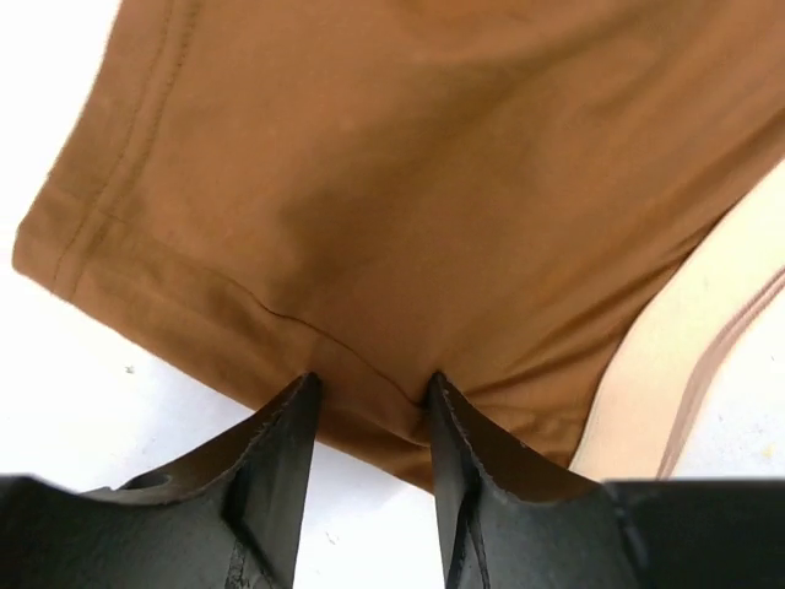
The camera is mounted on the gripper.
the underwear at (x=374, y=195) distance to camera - 13cm
